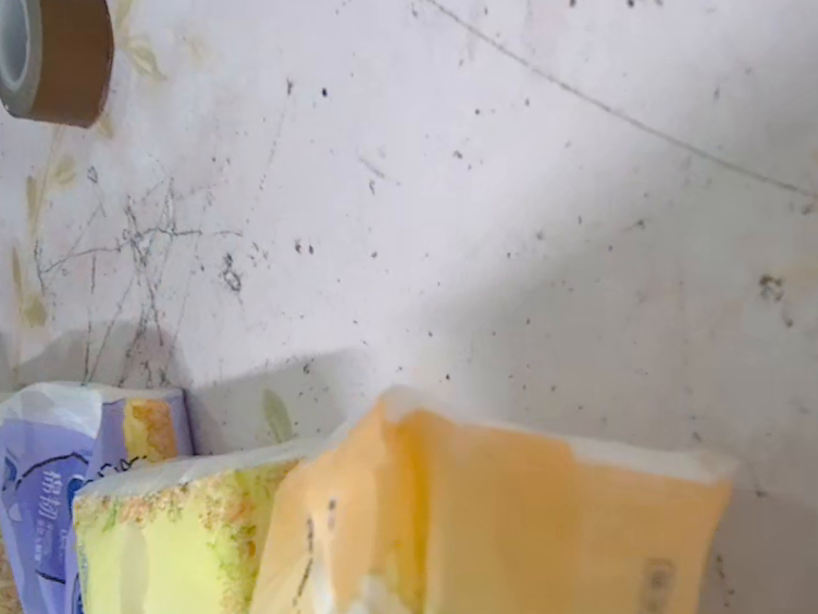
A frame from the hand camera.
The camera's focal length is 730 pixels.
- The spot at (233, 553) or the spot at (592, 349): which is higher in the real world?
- the spot at (233, 553)
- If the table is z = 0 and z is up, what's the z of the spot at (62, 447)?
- 0.036 m
